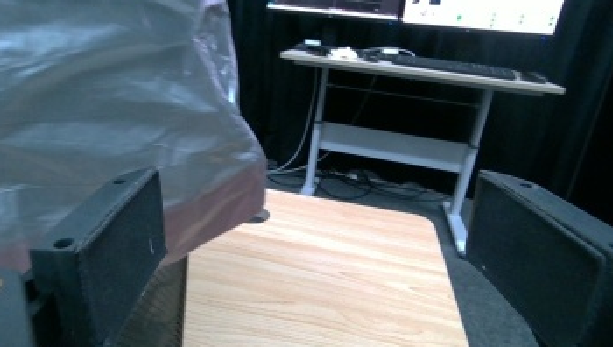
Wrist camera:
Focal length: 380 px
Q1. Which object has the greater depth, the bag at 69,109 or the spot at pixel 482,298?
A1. the spot at pixel 482,298

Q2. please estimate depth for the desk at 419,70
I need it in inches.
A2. approximately 55.1 in

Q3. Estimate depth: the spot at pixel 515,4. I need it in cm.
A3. approximately 150.7 cm

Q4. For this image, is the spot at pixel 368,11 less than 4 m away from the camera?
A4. yes

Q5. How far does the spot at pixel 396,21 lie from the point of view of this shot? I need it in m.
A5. approximately 1.706 m

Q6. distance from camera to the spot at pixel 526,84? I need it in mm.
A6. approximately 1349 mm

